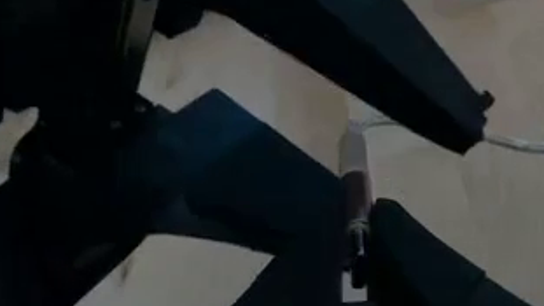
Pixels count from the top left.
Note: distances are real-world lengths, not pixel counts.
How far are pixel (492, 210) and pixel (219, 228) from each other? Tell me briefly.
Close to 13.1 centimeters.
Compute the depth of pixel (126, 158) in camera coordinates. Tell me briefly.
It's about 12.3 centimeters away.
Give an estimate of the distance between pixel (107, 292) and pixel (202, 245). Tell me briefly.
Estimated: 5.6 centimeters.
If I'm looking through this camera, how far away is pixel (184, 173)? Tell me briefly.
About 12.0 centimeters from the camera.
